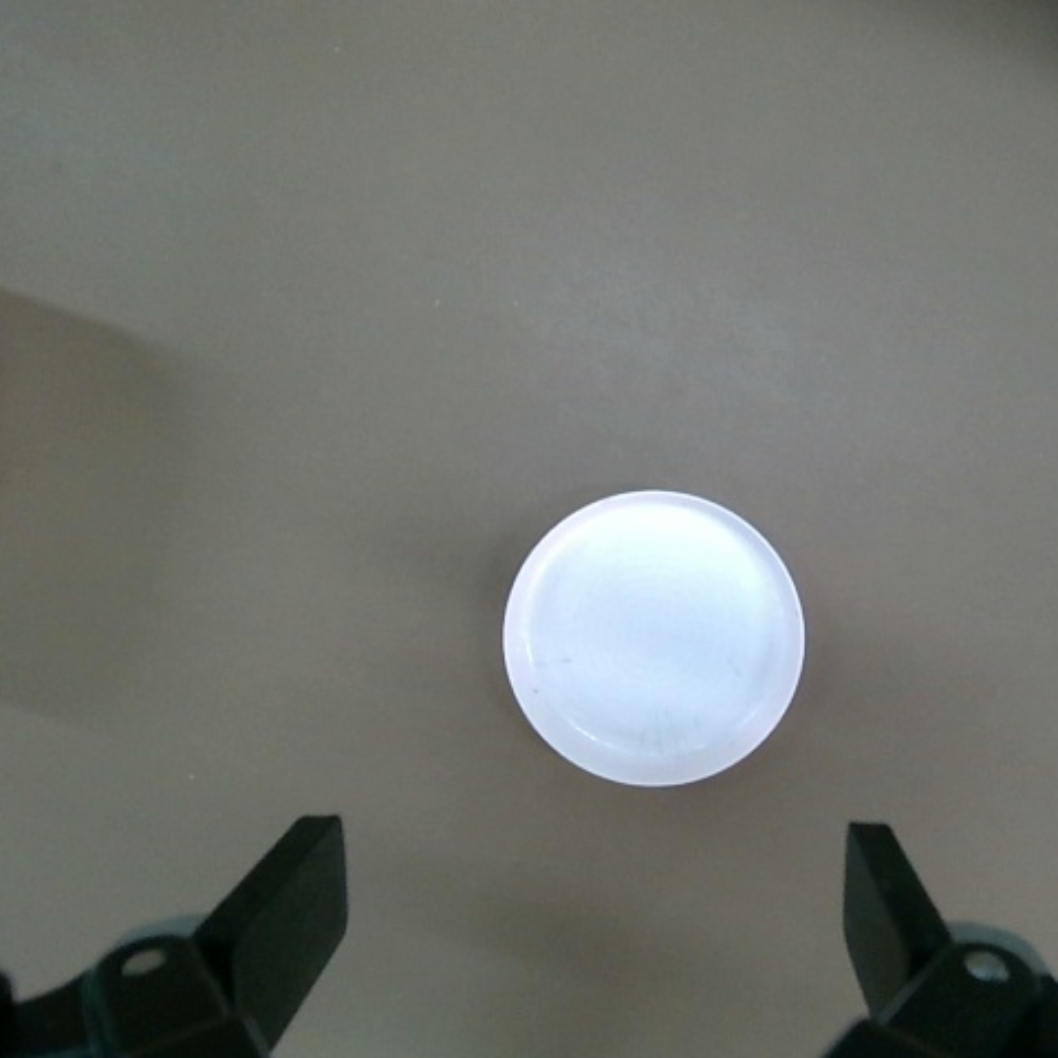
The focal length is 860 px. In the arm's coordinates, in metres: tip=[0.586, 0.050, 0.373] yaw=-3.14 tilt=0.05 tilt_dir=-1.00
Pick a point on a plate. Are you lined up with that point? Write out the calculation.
Plate: at (651, 622)
Spot straight below the gripper: (654, 584)
Offset right in the picture ≈ -0.002 m
Offset up in the picture ≈ -0.024 m
Picture right, in the arm's axes = (cos(yaw), sin(yaw)) = (cos(-3.14), sin(-3.14)) = (-1.000, -0.002)
Picture up, in the arm's axes = (-sin(yaw), cos(yaw)) = (0.002, -1.000)
Move = offset right × picture right + offset up × picture up = -0.002 × (-1.000, -0.002) + (-0.024) × (0.002, -1.000) = (0.002, 0.024) m
Goal = tip + move = (0.586, 0.050) + (0.002, 0.024) = (0.588, 0.074) m
Distance to move = √(0.002² + 0.024²) = 0.024 m
Lined up (within 0.02 m)? 0.024 ≥ 0.02, so no
